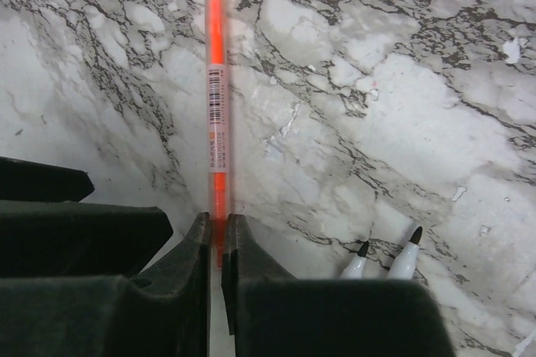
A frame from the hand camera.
(1) If some code reports x(the orange pen at pixel 216,171) < x(the white pen at pixel 403,268) for this photo, which way across the image, left or right, does its x-axis run?
Solution: right
(2) If a divider were set up midway between the white pen at pixel 403,268 and the orange pen at pixel 216,171, which compartment would the white pen at pixel 403,268 end up in, from the camera's view: right or left?
Solution: right
